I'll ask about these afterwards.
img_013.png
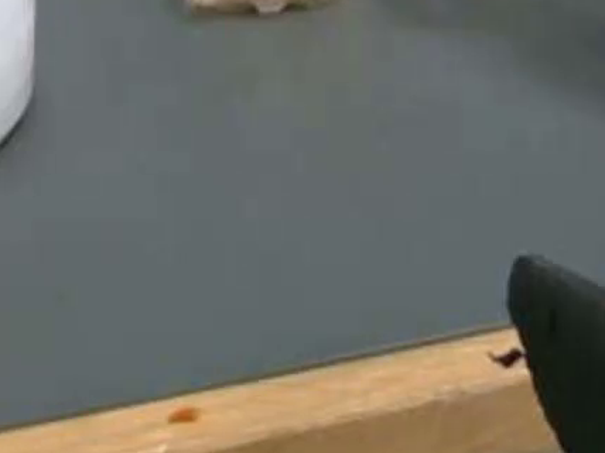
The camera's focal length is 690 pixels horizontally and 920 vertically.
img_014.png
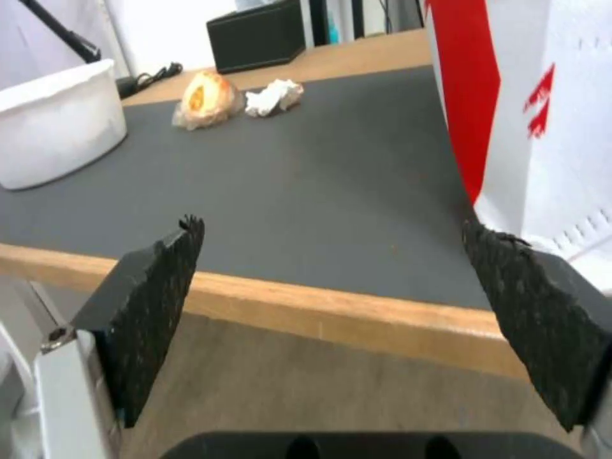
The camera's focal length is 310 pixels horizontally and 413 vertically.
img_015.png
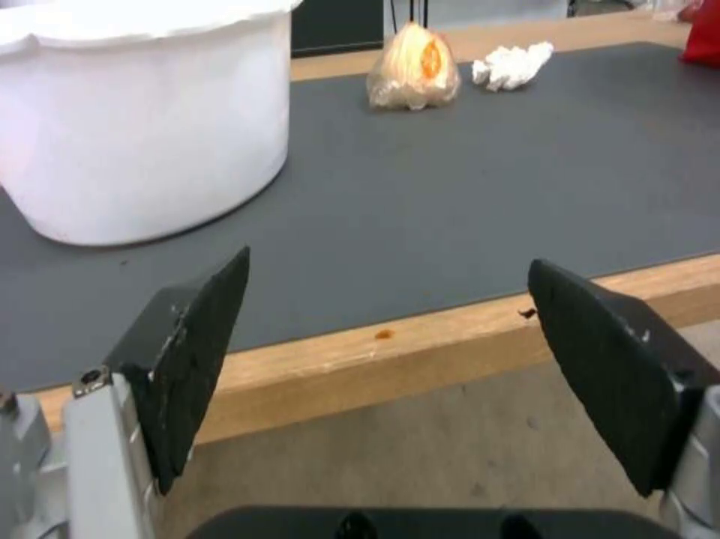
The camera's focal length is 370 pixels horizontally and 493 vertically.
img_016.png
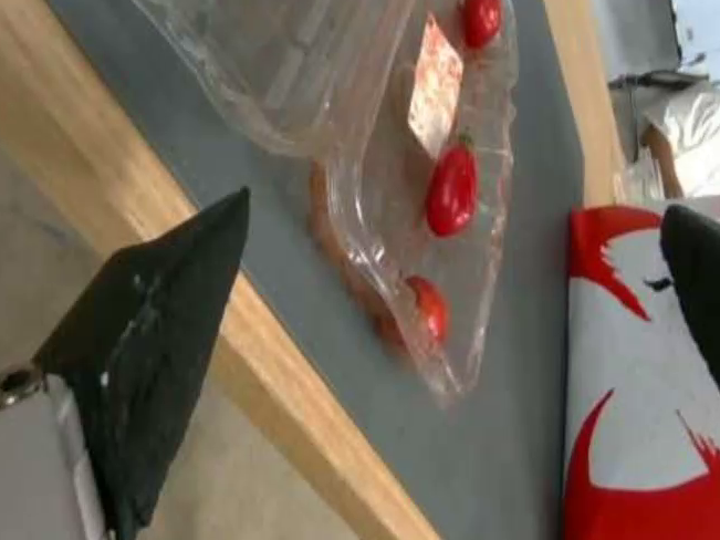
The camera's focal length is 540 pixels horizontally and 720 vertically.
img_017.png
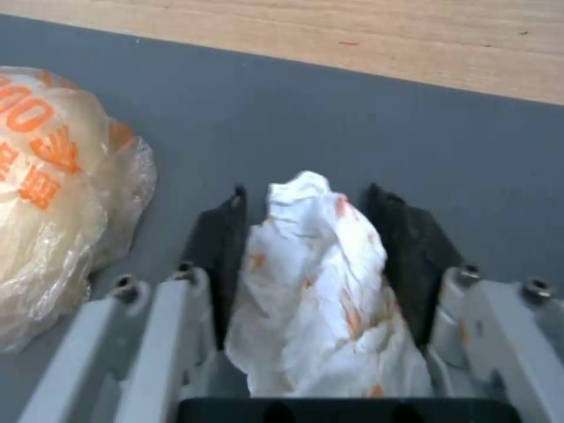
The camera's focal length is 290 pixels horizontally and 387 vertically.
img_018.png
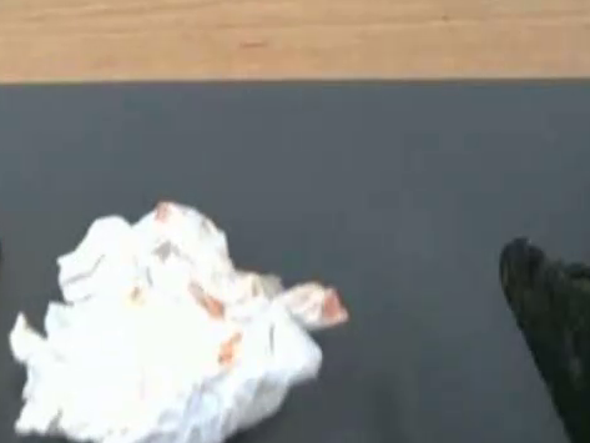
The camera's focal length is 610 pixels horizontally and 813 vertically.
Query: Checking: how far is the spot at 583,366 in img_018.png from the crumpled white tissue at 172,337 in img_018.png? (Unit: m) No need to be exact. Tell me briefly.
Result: Looks like 0.09 m.
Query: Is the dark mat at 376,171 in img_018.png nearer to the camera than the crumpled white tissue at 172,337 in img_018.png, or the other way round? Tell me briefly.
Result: That's the crumpled white tissue.
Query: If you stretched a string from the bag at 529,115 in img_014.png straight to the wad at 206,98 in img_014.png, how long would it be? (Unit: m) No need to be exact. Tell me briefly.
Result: Roughly 0.44 m in a straight line.
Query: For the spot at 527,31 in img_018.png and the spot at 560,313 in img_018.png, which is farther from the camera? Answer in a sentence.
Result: The spot at 527,31 in img_018.png is the more distant one.
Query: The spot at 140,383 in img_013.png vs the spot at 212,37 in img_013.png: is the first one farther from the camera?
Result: No
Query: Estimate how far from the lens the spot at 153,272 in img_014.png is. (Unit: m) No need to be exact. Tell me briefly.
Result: Depth: 0.09 m.
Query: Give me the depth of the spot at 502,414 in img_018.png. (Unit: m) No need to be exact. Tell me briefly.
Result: Approximately 0.17 m.
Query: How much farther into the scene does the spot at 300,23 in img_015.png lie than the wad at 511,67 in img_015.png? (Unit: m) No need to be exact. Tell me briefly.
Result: Depth difference is 0.20 m.
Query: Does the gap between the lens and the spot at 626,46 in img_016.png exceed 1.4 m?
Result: Yes
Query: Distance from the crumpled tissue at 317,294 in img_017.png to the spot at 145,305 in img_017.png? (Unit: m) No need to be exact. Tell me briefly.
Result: Straight line: 0.05 m.
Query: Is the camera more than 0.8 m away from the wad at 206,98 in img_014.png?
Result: No
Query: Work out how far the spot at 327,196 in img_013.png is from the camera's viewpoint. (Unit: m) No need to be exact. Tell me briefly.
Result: The depth is 0.26 m.
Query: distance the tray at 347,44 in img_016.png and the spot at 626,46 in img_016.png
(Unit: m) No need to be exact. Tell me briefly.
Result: Roughly 3.57 m in a straight line.
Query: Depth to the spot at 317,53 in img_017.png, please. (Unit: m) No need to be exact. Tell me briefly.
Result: That's 0.18 m.
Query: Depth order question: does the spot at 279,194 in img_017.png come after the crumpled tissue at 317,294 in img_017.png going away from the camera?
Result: Yes
